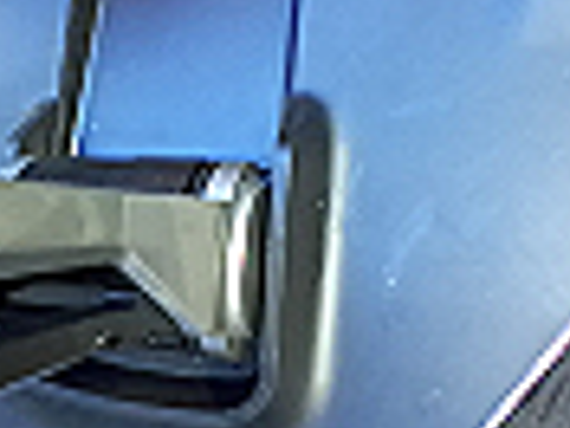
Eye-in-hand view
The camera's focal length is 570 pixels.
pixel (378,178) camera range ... 39 centimetres
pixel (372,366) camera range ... 37 centimetres
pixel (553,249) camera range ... 37 centimetres
